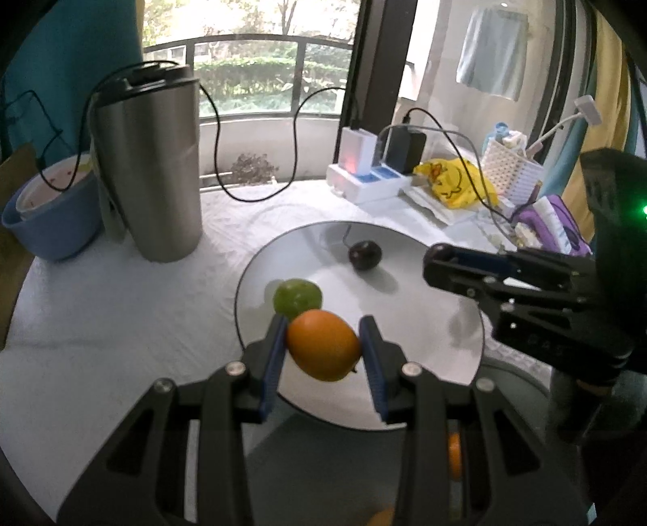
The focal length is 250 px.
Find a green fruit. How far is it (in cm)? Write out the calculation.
Pixel: (295, 296)
Endpoints: (273, 307), (318, 288)
Size in pixels = √((318 − 273)² + (307 − 288)²) = 49 px
Actual size ≈ 3.2 cm
Depth = focal length × actual size / size in pixels = 250 × 3.2 / 49 = 16.3 cm
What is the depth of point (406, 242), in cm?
21.8
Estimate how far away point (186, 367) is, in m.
0.135
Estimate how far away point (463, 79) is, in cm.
108.3
